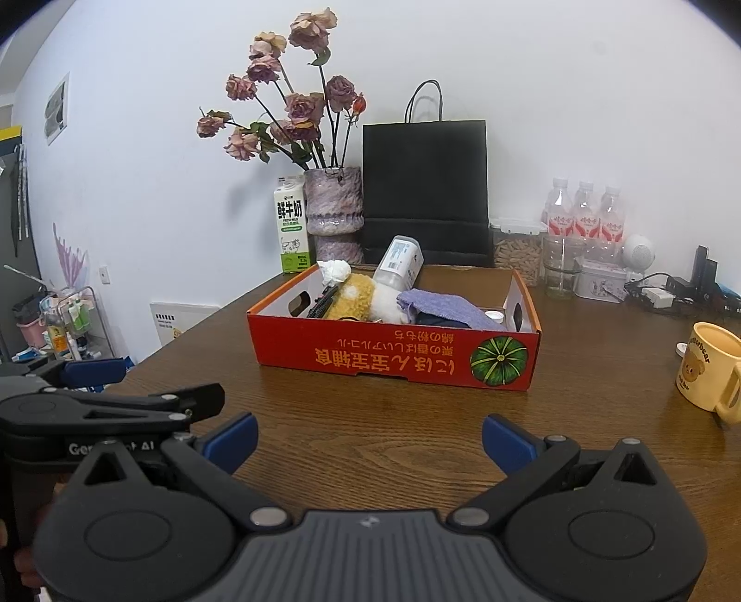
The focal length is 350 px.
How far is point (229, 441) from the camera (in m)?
0.106
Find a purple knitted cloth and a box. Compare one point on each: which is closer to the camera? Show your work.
Purple knitted cloth: pixel (443, 306), depth ≈ 43.2 cm
Box: pixel (286, 339), depth ≈ 39.0 cm
Depths: 39.0 < 43.2
Closer: box
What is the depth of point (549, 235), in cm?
59.6
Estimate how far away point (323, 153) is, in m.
0.689
